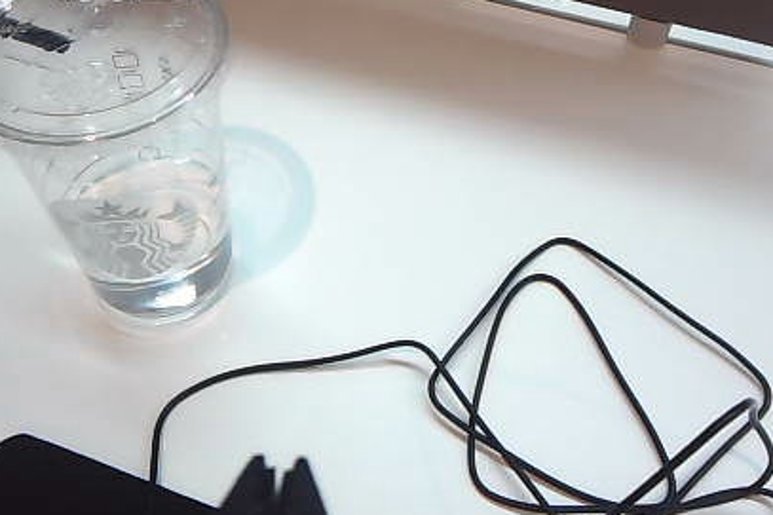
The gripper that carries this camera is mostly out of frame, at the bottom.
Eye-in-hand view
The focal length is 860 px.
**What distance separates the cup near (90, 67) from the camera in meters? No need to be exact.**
~0.30 m

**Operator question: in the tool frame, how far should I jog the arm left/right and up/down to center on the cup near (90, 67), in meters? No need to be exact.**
left: 0.09 m, down: 0.05 m

